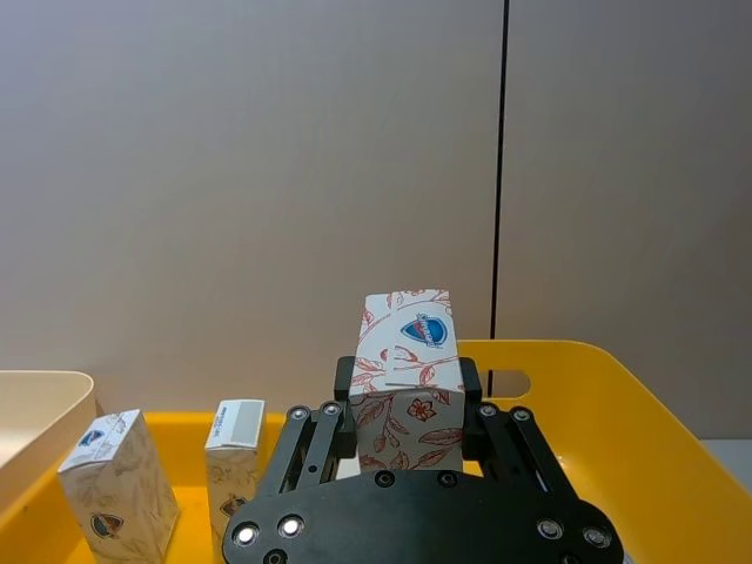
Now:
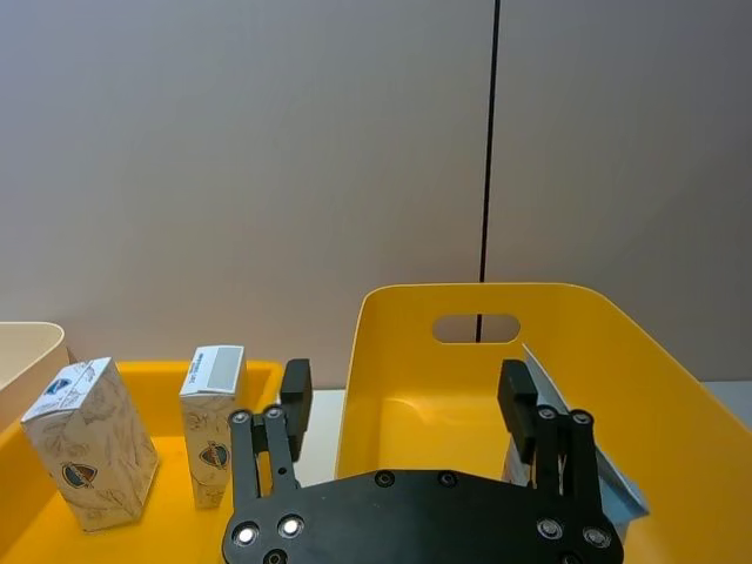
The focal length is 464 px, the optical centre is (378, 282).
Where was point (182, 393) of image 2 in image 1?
[207, 446]
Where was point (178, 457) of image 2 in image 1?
[196, 508]
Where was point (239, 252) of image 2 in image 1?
[261, 308]
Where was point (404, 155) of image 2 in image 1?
[418, 220]
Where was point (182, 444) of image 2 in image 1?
[203, 496]
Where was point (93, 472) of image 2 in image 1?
[119, 523]
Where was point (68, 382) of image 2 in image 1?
[101, 434]
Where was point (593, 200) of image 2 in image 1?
[598, 262]
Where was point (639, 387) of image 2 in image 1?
[647, 446]
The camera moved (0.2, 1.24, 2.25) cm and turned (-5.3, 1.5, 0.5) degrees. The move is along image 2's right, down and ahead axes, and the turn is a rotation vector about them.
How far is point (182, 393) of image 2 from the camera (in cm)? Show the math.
Same point in image 1: (207, 446)
Lens distortion: small
Without the rotation = (207, 446) rotated by (5.3, -1.5, -0.5) degrees = (199, 402)
Parallax in x = 199 − 182 = 17 px
Pixels from centre = 199 − 378 = -179 px
Depth = (focal length × move right − pixels from centre × move ahead) / parallax = (464 × 0.2 − (-179) × 2.25) / 17 = (92.8 − (-402.75)) / 17 = 495.55 / 17 = 29.2 cm
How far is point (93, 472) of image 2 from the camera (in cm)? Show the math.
Same point in image 1: (119, 523)
Lens distortion: small
Without the rotation = (119, 523) rotated by (5.3, -1.5, -0.5) degrees = (116, 476)
Parallax in x = 116 − 93 = 23 px
Pixels from centre = 116 − 378 = -262 px
Depth = (focal length × move right − pixels from centre × move ahead) / parallax = (464 × 0.2 − (-262) × 2.25) / 23 = (92.8 − (-589.5)) / 23 = 682.3 / 23 = 29.7 cm
